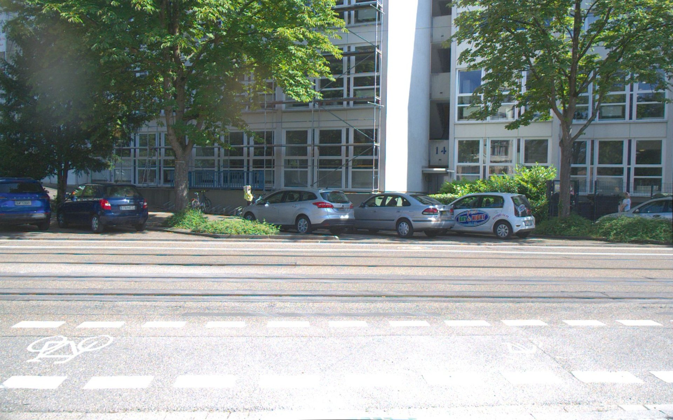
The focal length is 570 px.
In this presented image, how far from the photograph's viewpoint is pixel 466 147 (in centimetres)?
3539

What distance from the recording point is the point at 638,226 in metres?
18.1

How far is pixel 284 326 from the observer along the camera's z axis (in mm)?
6605

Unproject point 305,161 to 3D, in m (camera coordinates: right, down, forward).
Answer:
(-2.00, -2.32, 30.83)

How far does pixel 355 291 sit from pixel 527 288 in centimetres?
274

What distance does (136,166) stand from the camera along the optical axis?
32.0m

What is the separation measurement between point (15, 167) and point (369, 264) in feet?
60.8

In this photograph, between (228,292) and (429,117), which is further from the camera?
(429,117)

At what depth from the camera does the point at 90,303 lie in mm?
7401

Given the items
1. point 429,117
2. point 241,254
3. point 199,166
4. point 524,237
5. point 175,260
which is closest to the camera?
point 175,260

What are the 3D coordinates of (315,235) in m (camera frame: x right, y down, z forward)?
(-0.79, 0.82, 17.16)

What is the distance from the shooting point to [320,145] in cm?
2669

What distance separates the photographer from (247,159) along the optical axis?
2924 cm

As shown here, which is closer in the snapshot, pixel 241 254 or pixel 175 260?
pixel 175 260

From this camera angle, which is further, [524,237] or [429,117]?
[429,117]

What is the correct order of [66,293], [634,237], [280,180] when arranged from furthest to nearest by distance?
[280,180] → [634,237] → [66,293]

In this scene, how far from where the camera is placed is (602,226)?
61.9 ft

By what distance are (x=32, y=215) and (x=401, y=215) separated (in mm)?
11459

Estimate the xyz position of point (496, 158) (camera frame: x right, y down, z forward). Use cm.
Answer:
(977, -289, 3576)

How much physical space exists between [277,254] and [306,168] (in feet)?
50.8

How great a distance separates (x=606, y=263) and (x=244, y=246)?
872 centimetres

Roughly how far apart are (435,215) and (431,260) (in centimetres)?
583

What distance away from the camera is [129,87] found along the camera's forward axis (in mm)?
20899
